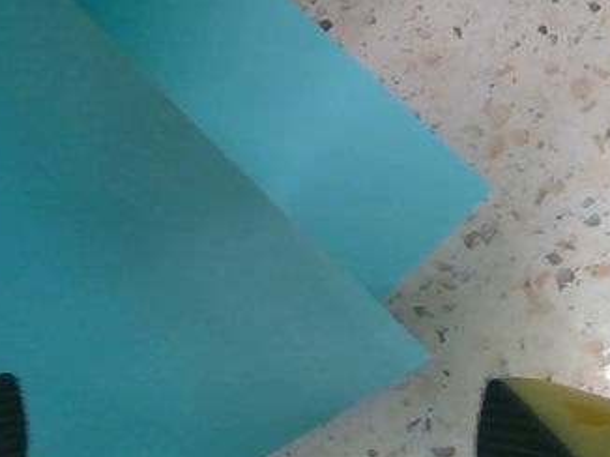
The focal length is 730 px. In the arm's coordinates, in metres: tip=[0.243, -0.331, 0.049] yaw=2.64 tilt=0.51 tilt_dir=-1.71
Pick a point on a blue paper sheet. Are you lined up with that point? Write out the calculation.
Blue paper sheet: pixel (270, 88)
Spot straight below the gripper: (290, 338)
Error right in the picture ≈ -0.003 m
Error up in the picture ≈ 0.044 m
Picture right, in the arm's axes = (cos(yaw), sin(yaw)) = (cos(2.64), sin(2.64)) = (-0.877, 0.481)
Picture up, in the arm's axes = (-sin(yaw), cos(yaw)) = (-0.481, -0.877)
Move = error right · picture right + error up · picture up = -0.003 · (-0.877, 0.481) + 0.044 · (-0.481, -0.877) = (-0.019, -0.040) m
Goal = tip + move = (0.243, -0.331) + (-0.019, -0.040) = (0.224, -0.371) m
Length of the move = √((-0.019)² + (-0.040)²) = 0.044 m
Lined up (within 0.02 m)? 0.044 ≥ 0.02, so no
